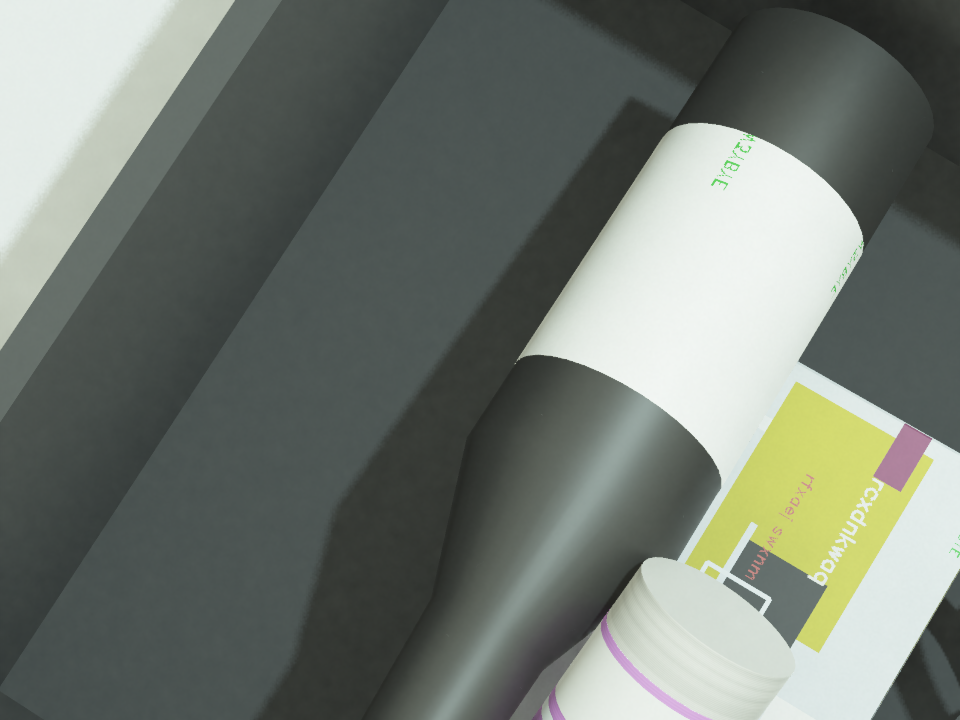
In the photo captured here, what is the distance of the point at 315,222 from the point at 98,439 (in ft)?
0.381

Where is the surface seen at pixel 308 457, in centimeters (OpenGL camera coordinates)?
(-5.0, -2.9, -65.9)

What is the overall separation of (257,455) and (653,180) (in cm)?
16.2

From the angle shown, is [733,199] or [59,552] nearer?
[733,199]

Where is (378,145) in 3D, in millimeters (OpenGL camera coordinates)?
(-31, 65, -674)

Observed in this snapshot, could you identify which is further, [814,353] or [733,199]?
[814,353]

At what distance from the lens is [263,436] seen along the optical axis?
66.0cm

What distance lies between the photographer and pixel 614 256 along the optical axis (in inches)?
21.81

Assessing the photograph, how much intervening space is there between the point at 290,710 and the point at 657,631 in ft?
0.562

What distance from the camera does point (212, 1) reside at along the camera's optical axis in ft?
2.248

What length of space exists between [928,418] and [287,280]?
194 millimetres

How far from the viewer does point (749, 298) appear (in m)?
0.545

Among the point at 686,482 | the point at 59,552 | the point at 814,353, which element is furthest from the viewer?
the point at 814,353

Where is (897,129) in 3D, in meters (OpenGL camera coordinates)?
(0.106, 0.059, -0.572)

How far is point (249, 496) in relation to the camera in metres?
0.657

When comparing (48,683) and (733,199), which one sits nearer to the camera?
(733,199)

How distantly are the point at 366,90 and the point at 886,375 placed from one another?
0.572 ft

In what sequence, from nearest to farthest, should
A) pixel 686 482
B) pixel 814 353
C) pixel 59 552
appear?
1. pixel 686 482
2. pixel 59 552
3. pixel 814 353

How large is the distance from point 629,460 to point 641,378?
2.0cm

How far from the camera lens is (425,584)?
65.3cm

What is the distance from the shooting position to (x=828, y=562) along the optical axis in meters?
0.585

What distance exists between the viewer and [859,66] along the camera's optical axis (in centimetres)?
56.8

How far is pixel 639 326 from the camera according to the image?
53.9 centimetres
